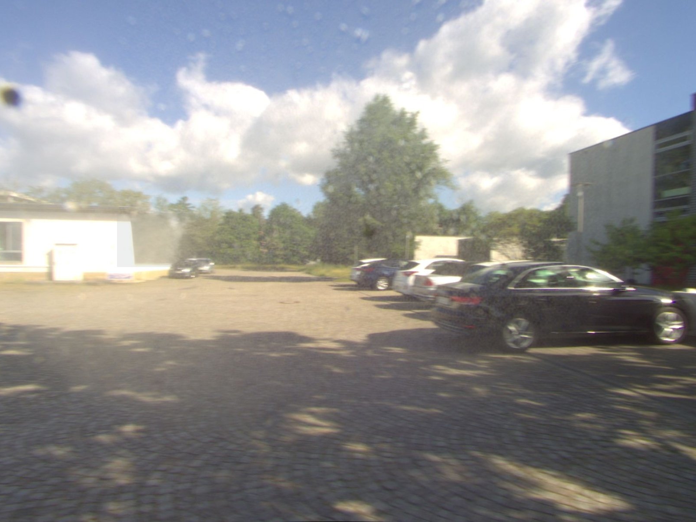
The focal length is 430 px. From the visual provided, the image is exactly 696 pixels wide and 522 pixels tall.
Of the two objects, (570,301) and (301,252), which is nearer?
(570,301)

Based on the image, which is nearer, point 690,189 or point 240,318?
point 240,318

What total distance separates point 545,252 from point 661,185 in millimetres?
6197

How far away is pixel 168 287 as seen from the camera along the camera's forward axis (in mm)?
21335

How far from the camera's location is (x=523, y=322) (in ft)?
23.0

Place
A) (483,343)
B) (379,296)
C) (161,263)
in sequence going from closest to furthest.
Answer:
(483,343) → (379,296) → (161,263)

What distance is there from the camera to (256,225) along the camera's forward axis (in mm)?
77616

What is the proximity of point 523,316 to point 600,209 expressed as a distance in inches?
872

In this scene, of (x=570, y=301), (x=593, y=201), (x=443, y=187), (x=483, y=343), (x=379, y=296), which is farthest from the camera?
(x=443, y=187)

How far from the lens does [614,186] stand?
2434 cm

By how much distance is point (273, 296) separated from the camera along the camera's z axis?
17587 mm

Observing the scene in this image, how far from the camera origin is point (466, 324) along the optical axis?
6.95 meters

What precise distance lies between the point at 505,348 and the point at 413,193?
20.6 metres

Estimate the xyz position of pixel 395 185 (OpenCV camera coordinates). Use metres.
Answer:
(3.21, -4.95, 29.20)

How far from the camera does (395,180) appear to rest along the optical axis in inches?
1020

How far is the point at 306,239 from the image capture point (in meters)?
75.2

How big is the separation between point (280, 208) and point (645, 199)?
60800 millimetres

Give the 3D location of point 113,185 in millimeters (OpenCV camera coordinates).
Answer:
(-39618, -12171, 70907)

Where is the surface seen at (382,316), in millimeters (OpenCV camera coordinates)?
(923, 1449, 11630)

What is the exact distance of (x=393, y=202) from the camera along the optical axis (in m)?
31.0

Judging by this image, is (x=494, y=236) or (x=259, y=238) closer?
(x=494, y=236)

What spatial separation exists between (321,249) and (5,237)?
4123 centimetres

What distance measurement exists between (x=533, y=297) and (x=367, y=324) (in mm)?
4214
